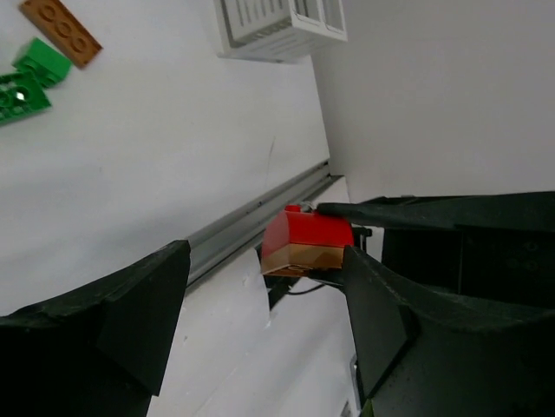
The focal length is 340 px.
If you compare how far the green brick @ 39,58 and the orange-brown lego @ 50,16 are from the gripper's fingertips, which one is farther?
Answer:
the orange-brown lego
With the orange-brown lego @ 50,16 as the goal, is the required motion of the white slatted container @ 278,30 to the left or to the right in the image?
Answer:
left
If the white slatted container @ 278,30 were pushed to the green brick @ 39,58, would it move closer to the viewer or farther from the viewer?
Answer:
closer
